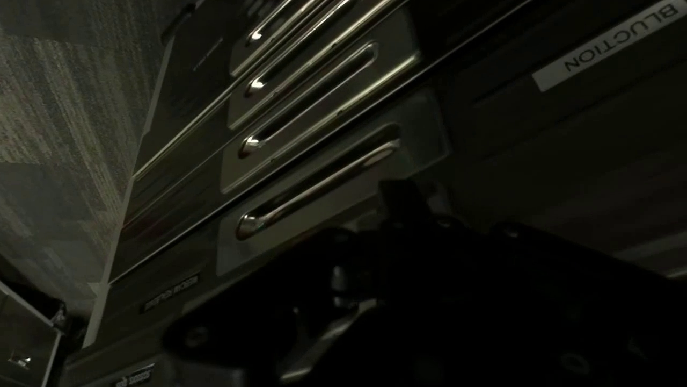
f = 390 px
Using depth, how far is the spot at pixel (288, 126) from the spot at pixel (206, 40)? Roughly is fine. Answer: 40 cm
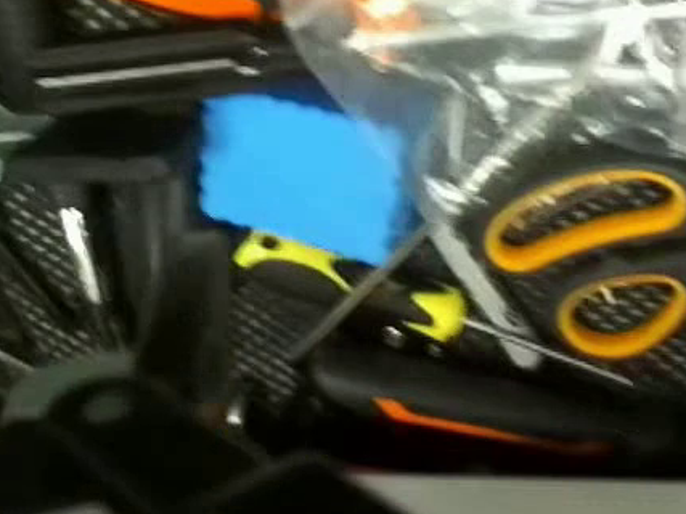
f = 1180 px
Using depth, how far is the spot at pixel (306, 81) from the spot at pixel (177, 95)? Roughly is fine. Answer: 4 cm
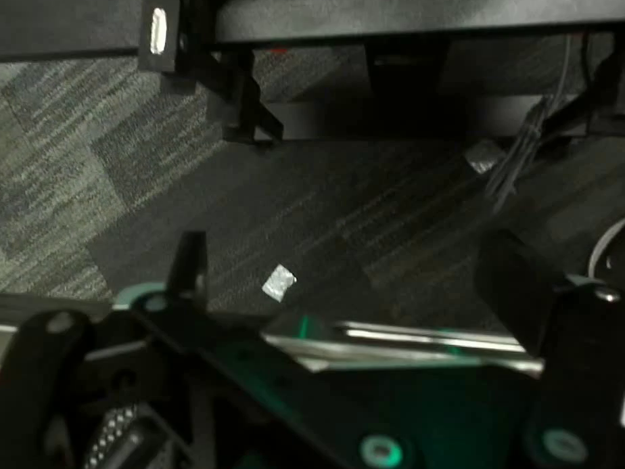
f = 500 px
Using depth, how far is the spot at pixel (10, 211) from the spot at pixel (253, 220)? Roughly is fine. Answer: 66 cm
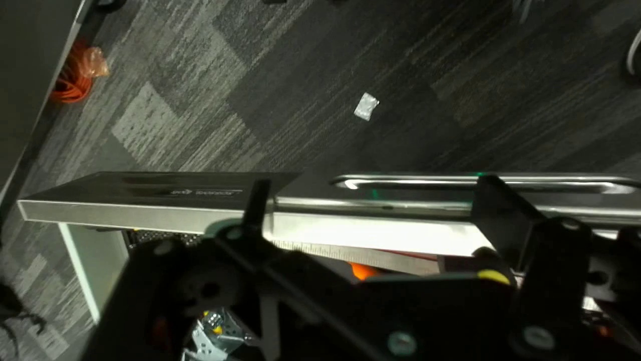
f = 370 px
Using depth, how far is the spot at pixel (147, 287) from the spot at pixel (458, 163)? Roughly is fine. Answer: 105 cm
